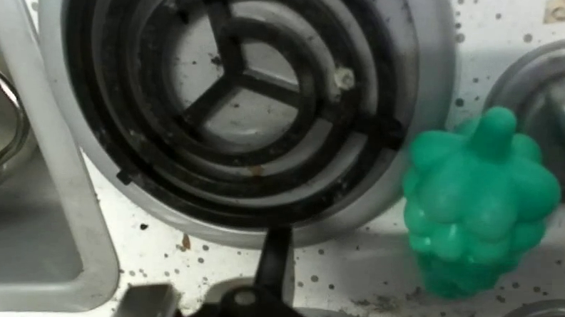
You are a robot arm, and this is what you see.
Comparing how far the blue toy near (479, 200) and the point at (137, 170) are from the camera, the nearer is the blue toy near (479, 200).
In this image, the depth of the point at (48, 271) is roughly 244 mm.
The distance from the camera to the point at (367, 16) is 153 mm.
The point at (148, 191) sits 196 mm from the camera.
